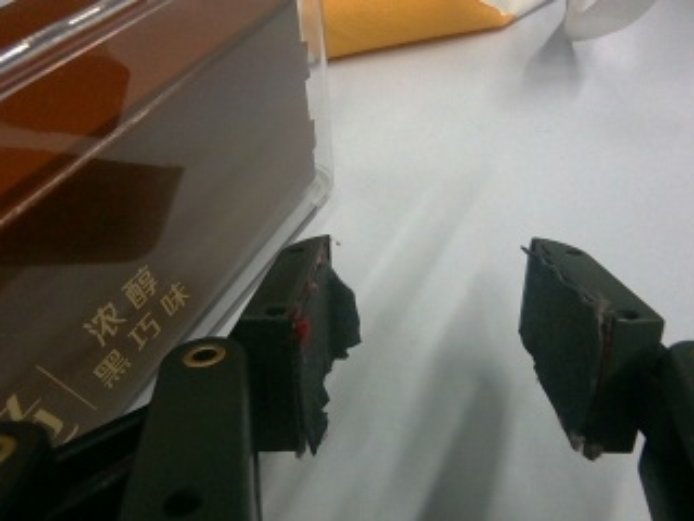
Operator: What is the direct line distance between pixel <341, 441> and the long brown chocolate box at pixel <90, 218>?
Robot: ~2.7 inches
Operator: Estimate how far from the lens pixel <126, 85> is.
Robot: ~3.0 inches
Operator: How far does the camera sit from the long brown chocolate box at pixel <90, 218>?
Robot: ~3.1 inches
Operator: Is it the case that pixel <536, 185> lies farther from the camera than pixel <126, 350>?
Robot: yes
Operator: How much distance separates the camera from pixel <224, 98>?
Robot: ~3.8 inches
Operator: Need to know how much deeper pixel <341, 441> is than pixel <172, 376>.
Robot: ~1.7 inches
